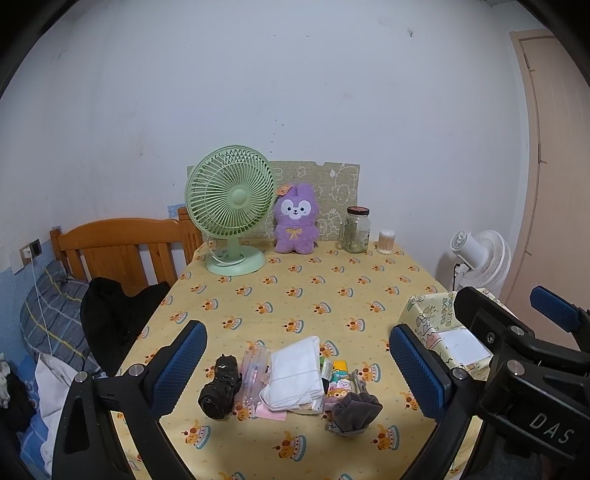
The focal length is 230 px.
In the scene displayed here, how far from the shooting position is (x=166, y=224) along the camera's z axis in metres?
0.710

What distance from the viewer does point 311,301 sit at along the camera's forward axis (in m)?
0.475

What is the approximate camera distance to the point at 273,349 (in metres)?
0.349

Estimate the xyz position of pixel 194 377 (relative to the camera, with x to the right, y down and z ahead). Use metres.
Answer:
(-0.156, 0.179, 0.282)

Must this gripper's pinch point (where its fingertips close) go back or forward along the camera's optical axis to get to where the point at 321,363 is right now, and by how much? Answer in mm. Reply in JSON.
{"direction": "forward", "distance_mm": 121}

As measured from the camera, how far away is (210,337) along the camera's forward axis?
0.365m

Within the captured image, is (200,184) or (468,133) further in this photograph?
(468,133)

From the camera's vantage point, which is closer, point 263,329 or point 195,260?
point 263,329

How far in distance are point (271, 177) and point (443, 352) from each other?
0.487m

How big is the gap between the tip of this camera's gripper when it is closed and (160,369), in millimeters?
82

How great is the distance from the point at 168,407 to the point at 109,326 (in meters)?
0.805

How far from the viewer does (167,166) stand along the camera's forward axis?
65.4 cm

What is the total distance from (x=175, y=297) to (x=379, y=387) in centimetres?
45.5

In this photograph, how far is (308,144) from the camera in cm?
67.3

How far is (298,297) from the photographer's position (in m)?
0.491

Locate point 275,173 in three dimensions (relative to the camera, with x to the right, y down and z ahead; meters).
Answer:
(-0.072, -0.278, 0.707)

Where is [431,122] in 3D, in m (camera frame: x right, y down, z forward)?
(0.509, -0.513, 0.636)

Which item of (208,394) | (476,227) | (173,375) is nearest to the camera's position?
(173,375)

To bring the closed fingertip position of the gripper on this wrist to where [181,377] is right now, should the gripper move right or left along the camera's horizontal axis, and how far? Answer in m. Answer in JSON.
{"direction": "left", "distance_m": 0.050}

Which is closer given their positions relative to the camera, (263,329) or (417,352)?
(417,352)

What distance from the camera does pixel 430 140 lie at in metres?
0.667

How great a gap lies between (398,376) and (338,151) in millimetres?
664

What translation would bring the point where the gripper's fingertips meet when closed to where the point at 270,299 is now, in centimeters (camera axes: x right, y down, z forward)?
(-5.8, 5.4, 35.0)

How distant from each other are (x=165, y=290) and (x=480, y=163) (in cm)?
145.6

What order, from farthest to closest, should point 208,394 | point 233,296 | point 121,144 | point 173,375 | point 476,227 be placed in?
1. point 476,227
2. point 121,144
3. point 233,296
4. point 208,394
5. point 173,375

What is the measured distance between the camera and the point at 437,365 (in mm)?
70

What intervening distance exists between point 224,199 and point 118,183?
604 mm
